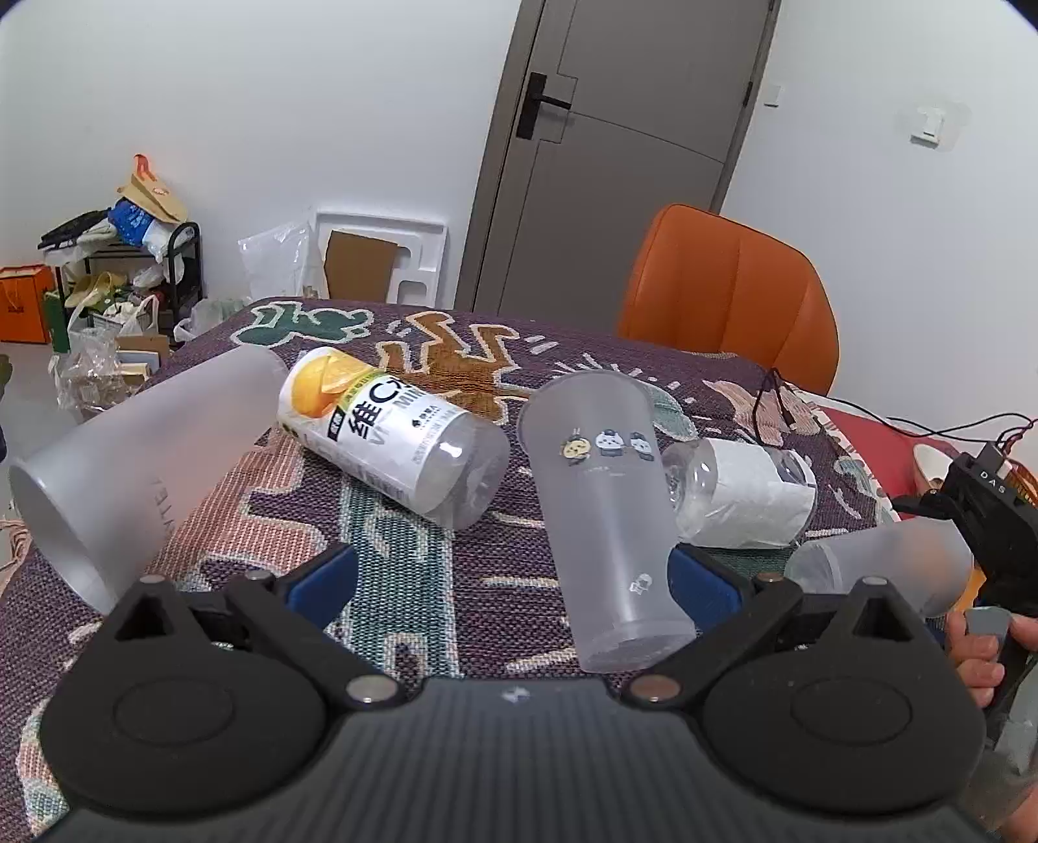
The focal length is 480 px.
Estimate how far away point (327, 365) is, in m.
0.256
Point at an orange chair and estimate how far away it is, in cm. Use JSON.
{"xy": [727, 291], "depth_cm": 77.0}
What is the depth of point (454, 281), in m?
1.628
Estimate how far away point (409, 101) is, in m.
1.237
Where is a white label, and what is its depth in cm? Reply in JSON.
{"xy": [745, 492], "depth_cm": 26.1}
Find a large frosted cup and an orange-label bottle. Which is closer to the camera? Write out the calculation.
Large frosted cup: pixel (130, 461), depth ≈ 16.2 cm
Orange-label bottle: pixel (389, 434), depth ≈ 23.5 cm
Compare the depths: 16.2 < 23.5
Closer to the camera: large frosted cup
